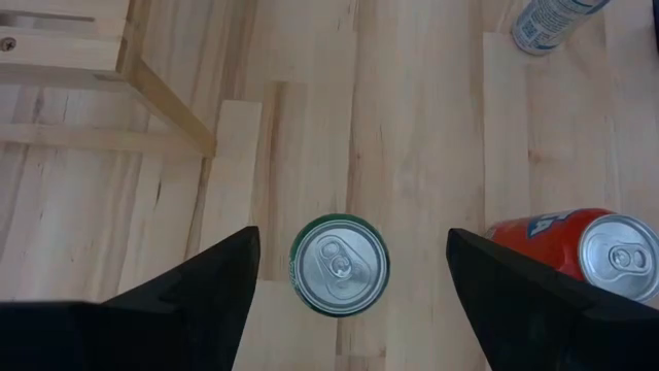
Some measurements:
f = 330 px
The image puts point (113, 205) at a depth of 32 cm.
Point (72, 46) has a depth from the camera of 17 cm.
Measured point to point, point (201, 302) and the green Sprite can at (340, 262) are 14 cm apart.
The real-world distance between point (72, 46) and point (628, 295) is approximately 35 cm.
